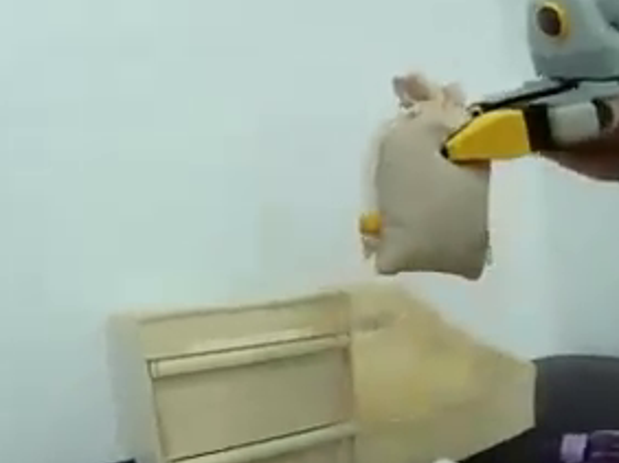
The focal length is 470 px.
pixel column 569, row 444 distance from viewpoint: 27.8 centimetres
camera-to-pixel column 222, row 268 distance: 48.5 centimetres
pixel column 598, row 108 camera depth: 23.2 centimetres
